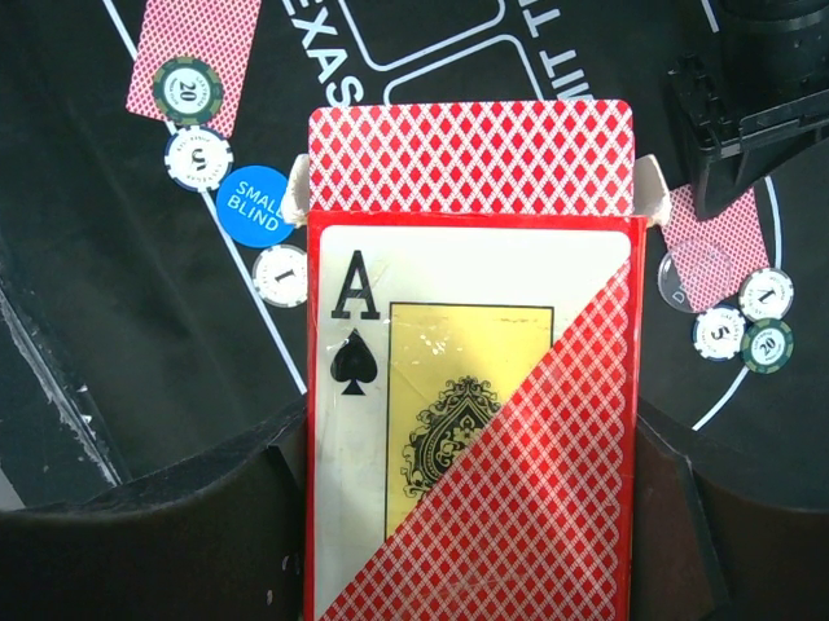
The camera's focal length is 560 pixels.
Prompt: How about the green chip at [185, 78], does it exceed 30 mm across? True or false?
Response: true

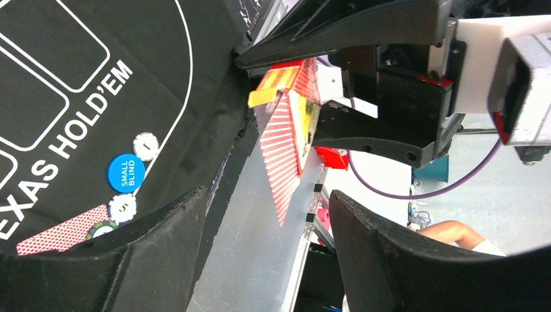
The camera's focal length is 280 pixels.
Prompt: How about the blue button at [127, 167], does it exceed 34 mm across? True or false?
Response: true

